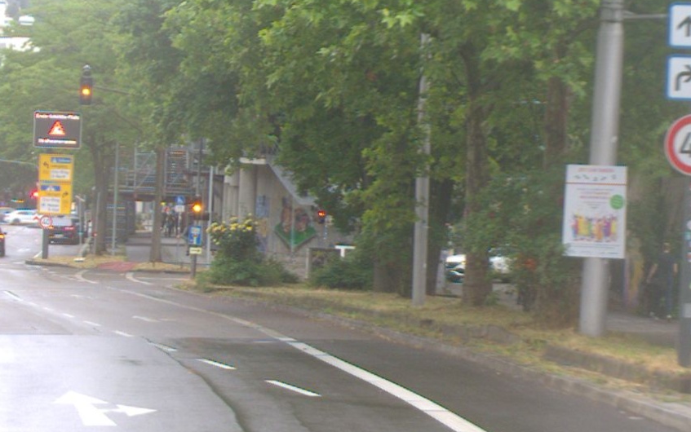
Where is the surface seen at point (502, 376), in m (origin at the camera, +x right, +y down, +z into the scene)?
(1.74, 1.78, 31.21)

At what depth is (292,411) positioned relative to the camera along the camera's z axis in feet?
79.3

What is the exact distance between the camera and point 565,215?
37.9 m

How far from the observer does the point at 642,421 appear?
24.0m

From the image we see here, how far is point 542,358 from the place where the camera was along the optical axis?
3305 cm

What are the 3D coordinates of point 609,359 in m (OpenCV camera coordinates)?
(2.98, 1.60, 31.58)

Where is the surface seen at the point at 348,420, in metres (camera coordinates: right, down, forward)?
(0.03, 1.69, 23.30)

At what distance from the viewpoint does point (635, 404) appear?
1061 inches

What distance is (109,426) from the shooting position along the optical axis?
2172cm

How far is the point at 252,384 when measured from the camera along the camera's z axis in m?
28.3

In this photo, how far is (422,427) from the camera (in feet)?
73.9

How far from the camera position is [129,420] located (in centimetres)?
2272
